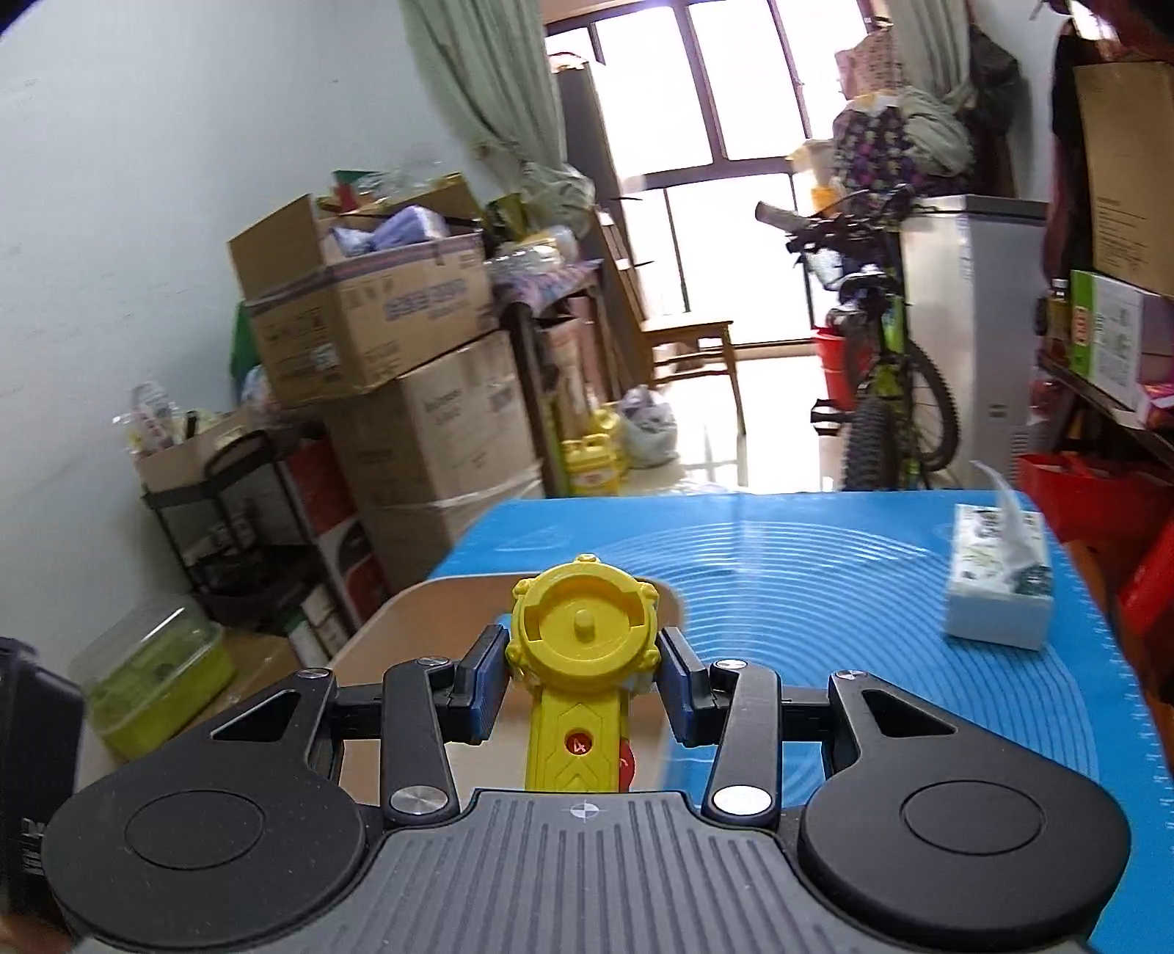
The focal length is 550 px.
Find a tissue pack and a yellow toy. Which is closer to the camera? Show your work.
Tissue pack: at (999, 588), depth ≈ 31.1 cm
Yellow toy: at (580, 646), depth ≈ 12.2 cm
Compare the depths: 12.2 < 31.1
Closer: yellow toy
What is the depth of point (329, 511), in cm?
110.2
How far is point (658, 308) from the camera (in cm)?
273.3
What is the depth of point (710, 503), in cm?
61.9
